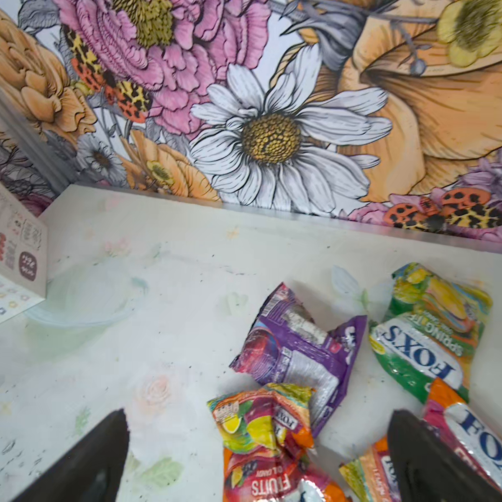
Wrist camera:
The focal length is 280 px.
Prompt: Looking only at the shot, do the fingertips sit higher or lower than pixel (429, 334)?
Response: In the shot, the fingertips appear lower than pixel (429, 334).

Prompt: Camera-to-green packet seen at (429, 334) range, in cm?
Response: Looking through the camera, the green packet seen at (429, 334) is about 29.8 centimeters away.

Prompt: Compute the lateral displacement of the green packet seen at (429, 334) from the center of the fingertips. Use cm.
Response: For the fingers to line up with the green packet seen at (429, 334), the hand should shift 18.5 centimeters to the right.

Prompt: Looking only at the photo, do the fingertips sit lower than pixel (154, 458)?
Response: No.

